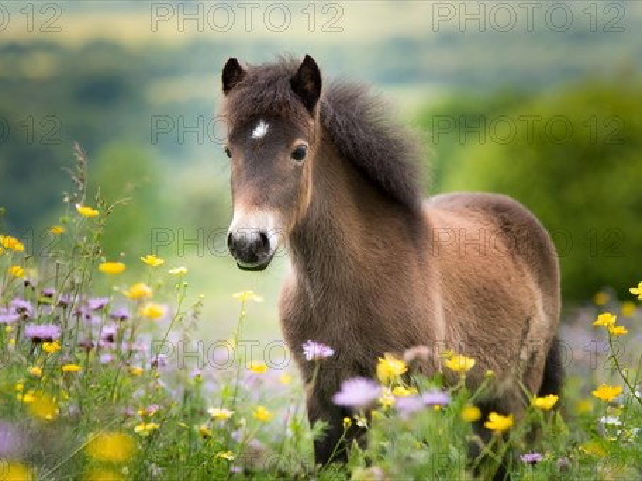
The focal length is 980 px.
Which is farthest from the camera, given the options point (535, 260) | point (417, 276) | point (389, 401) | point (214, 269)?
point (214, 269)

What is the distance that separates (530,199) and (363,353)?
475 inches

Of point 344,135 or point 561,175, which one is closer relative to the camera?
point 344,135

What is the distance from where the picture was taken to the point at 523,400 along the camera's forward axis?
237 inches

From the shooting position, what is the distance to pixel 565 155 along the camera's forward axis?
53.7ft

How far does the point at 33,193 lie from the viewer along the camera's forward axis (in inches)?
1617

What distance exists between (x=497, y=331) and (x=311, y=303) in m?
1.37

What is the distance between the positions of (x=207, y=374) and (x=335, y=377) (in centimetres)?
196

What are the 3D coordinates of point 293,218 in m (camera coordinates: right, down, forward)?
(-0.13, -0.11, 4.74)

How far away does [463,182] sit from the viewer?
1717cm

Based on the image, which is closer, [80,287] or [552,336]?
[80,287]

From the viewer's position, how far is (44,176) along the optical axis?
1654 inches

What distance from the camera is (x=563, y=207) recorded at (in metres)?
16.3

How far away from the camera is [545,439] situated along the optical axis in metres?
4.87

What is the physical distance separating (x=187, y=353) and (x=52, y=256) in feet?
5.47

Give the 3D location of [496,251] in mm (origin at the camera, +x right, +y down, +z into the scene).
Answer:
(1114, 67, 6290)

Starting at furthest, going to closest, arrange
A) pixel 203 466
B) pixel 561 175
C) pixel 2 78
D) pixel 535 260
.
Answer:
1. pixel 2 78
2. pixel 561 175
3. pixel 535 260
4. pixel 203 466

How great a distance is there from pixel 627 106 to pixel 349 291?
44.6ft

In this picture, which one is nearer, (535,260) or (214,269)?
(535,260)

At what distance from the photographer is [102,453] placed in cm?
348

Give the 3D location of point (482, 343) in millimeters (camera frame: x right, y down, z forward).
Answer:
(924, 594, 5670)

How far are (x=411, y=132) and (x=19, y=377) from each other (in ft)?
8.98

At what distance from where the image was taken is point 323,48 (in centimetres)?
5191
